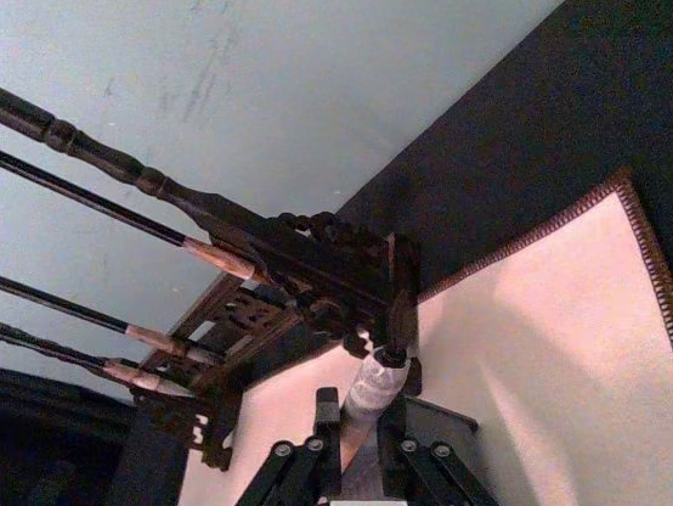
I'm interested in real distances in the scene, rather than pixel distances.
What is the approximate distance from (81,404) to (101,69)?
2.745ft

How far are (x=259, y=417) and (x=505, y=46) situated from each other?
34.8 cm

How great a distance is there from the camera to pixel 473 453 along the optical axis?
19.8 centimetres

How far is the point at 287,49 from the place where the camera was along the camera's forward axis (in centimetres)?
33.7

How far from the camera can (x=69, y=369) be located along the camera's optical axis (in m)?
0.904

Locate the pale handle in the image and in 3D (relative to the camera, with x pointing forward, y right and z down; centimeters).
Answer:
[371, 388], at (14.4, 1.0, 4.1)

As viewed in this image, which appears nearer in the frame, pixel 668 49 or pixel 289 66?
pixel 668 49

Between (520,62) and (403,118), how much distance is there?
10.1cm

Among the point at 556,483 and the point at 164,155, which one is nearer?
the point at 556,483

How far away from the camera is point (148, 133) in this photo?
413 millimetres

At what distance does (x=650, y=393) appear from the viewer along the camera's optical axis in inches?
6.10

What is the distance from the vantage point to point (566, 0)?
10.99 inches

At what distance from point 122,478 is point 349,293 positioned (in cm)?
72.4

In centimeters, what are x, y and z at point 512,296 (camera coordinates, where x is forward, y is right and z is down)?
(22.3, 8.2, 2.0)

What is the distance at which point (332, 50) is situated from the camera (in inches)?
13.16

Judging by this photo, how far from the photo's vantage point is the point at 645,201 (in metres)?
0.187

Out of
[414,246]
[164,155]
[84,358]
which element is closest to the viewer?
[414,246]

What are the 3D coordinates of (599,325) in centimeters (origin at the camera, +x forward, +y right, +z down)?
(18.0, 10.0, 2.7)
